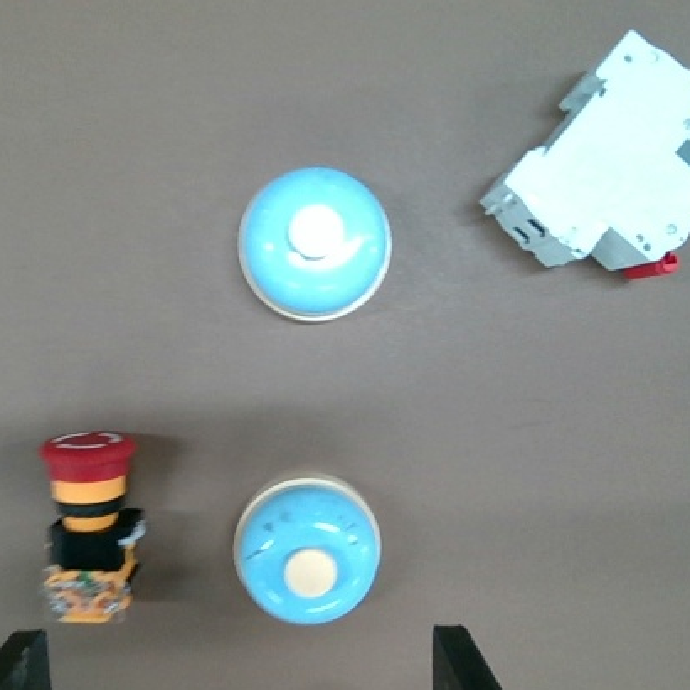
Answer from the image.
Which direction, right or left, must x grow across the image so that the white breaker gets a larger x than the bell?
right
For the red emergency button near x=91, y=529 to be kept by the crop, which half of the frame should be trimmed off, right or left?
right
Should I advise someone starting from the white breaker to search to the right in the image for the bell?
no
